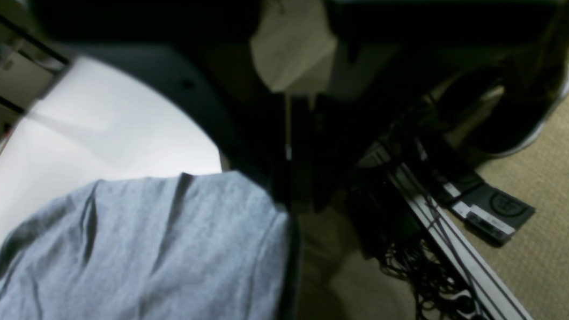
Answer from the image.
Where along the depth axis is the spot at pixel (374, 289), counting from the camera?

75.7 cm

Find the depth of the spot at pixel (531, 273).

60.4 cm

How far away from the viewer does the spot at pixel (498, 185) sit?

72.4 cm

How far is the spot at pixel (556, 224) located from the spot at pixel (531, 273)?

12.4 cm

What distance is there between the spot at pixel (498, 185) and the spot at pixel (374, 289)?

41.4 cm

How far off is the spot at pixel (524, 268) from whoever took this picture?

61.5 cm

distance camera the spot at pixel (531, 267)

60.9 cm

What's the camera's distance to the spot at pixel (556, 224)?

61.9 cm

